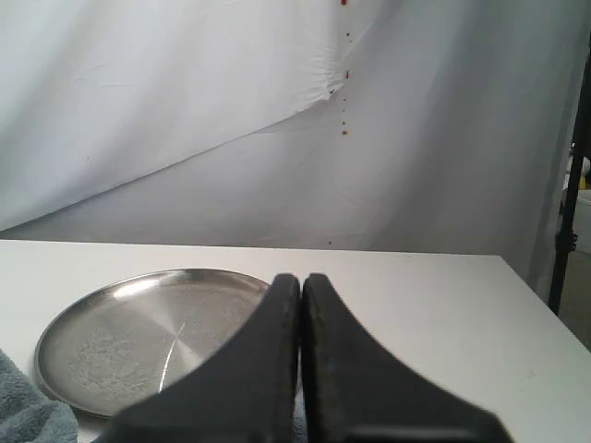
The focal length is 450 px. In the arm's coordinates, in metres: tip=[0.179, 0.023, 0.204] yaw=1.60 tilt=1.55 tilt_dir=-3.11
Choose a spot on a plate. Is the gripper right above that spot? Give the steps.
Plate: pixel (130, 337)
Spot straight below the gripper: below the picture
Error right in the picture ≈ -0.164 m
Error up in the picture ≈ 0.303 m
Picture right, in the arm's axes = (cos(yaw), sin(yaw)) = (cos(1.60), sin(1.60)) = (-0.029, 1.000)
Picture up, in the arm's axes = (-sin(yaw), cos(yaw)) = (-1.000, -0.029)
Move = error right × picture right + error up × picture up = -0.164 × (-0.029, 1.000) + 0.303 × (-1.000, -0.029) = (-0.298, -0.173) m
Goal = tip + move = (0.179, 0.023) + (-0.298, -0.173) = (-0.119, -0.150) m
Distance to move = √((-0.298)² + (-0.173)²) = 0.345 m
Lined up (within 0.02 m)? 0.345 ≥ 0.02, so no
